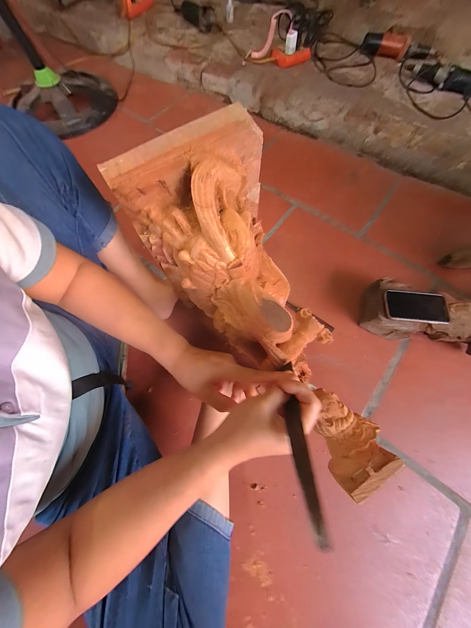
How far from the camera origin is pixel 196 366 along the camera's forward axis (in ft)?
0.888

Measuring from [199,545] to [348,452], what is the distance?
0.248 metres

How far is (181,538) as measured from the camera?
0.966 feet

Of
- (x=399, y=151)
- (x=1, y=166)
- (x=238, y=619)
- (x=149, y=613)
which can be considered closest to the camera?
(x=149, y=613)

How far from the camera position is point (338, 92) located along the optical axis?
867 mm

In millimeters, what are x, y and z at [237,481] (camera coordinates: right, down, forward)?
(4, 381, 477)

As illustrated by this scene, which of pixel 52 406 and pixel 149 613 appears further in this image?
pixel 149 613

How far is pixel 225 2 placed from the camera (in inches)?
41.53

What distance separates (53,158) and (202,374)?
0.371 m

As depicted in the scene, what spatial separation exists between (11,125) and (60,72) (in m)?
1.032

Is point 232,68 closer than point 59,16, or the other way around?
point 232,68

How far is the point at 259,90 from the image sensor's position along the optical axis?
2.860 feet

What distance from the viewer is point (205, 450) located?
8.48 inches

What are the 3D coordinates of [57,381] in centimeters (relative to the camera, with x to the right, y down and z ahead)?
(-19.4, 7.4, 22.8)

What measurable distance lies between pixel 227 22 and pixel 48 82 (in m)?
0.934

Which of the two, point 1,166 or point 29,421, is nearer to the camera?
point 29,421

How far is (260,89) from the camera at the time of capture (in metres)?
0.875

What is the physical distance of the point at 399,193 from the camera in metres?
0.723

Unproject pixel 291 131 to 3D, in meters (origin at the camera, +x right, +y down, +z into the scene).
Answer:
(0.236, -0.765, 0.876)

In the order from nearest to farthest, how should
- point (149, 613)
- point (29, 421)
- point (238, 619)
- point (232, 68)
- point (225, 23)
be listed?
1. point (29, 421)
2. point (149, 613)
3. point (238, 619)
4. point (232, 68)
5. point (225, 23)

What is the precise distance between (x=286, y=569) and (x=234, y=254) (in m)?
0.626

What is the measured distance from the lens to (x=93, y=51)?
1034mm

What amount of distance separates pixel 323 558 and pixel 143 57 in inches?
73.05
